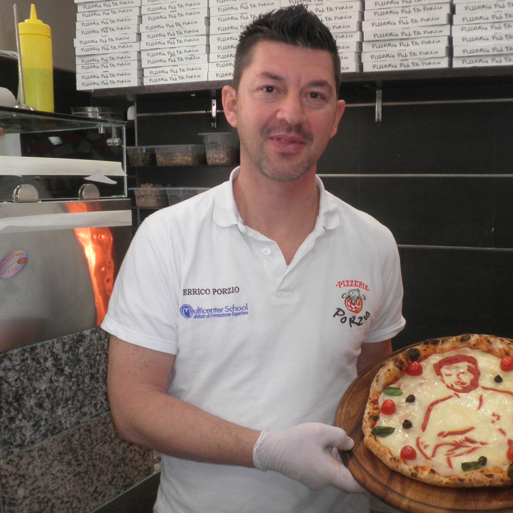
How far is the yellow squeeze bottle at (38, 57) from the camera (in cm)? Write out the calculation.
Opposite edges: (32, 4), (41, 111)
Real size ≈ 23.3 cm
Apparent size = √((41 - 32)² + (111 - 4)²) = 107 px
Focal length ≈ 650 px
Distance = focal length × real size / apparent size = 650 × 23.3 / 107 = 141.5 cm
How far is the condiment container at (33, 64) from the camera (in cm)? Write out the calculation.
Opposite edges: (33, 4), (42, 110)
Real size ≈ 23.4 cm
Apparent size = √((42 - 33)² + (110 - 4)²) = 106 px
Distance = focal length × real size / apparent size = 650 × 23.4 / 106 = 143.5 cm
